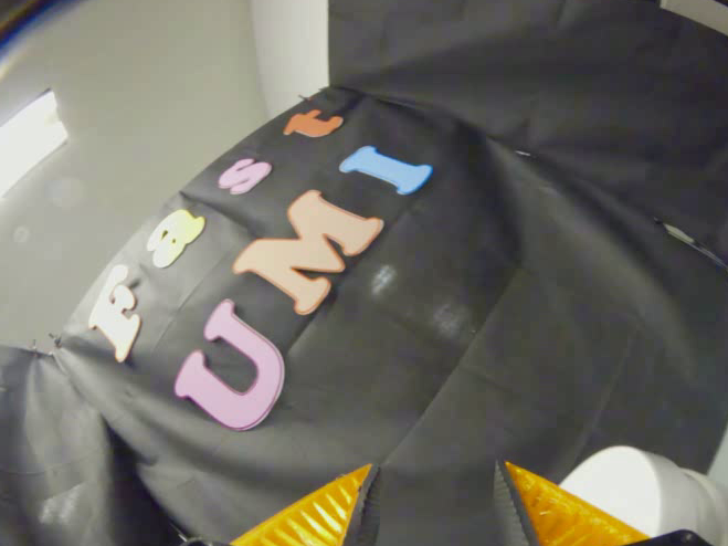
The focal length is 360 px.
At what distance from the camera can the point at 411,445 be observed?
0.657 m

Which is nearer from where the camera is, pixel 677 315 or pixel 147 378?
pixel 677 315

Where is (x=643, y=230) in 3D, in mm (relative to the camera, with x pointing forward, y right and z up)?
(831, 801, 184)

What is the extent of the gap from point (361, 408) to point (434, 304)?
0.323 metres

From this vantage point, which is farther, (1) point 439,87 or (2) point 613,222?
(1) point 439,87

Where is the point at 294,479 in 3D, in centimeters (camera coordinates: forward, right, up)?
(66.1, -17.8, -49.8)

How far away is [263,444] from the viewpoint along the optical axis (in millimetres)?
721

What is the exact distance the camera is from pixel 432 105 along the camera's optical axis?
49.03 inches

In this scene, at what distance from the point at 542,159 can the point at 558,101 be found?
0.825ft

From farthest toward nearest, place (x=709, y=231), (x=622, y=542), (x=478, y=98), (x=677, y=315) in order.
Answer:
(x=478, y=98), (x=709, y=231), (x=677, y=315), (x=622, y=542)

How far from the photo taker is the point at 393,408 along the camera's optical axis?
714 mm

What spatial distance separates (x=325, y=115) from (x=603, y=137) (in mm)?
1067

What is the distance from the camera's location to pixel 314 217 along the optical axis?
1.027 meters

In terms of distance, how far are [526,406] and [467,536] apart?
346mm

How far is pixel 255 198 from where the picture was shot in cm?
114.6

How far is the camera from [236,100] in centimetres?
168.1

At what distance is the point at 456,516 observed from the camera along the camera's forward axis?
1.765ft

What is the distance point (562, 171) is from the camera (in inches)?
40.11

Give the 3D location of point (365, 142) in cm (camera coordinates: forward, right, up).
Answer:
(123.7, -1.7, 54.4)

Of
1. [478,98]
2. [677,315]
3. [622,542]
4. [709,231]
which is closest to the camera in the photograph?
[622,542]

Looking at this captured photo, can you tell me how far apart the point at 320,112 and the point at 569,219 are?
1130mm

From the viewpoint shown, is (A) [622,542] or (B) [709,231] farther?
(B) [709,231]

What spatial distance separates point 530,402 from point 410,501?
35.1cm
